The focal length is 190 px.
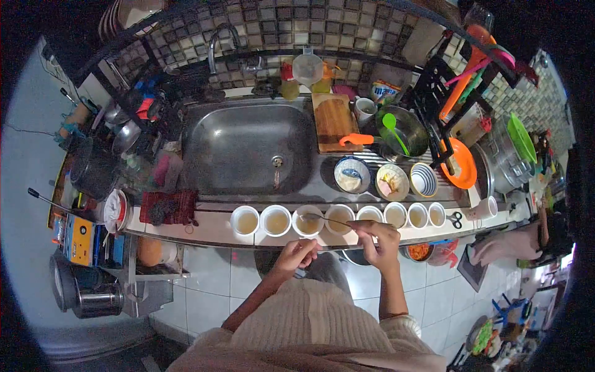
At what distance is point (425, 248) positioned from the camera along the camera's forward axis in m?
1.15

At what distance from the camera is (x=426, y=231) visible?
0.41 meters

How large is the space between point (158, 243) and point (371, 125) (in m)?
1.33

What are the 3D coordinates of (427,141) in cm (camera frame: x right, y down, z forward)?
(47.9, -17.6, 52.3)

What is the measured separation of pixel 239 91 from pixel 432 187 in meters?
0.78

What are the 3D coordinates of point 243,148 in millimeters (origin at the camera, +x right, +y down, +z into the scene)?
(-184, -171, 735)

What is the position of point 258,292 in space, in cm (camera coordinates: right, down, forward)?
(-6.5, 20.6, 34.7)

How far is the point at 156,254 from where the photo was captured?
0.96 meters

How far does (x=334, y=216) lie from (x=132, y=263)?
0.99 metres

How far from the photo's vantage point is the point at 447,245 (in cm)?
108.2

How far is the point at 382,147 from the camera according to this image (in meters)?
0.58

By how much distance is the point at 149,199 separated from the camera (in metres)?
0.50

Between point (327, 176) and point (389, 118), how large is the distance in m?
0.31

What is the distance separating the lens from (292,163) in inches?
28.42

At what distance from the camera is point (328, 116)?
0.56m

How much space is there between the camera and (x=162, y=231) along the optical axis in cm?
53.6
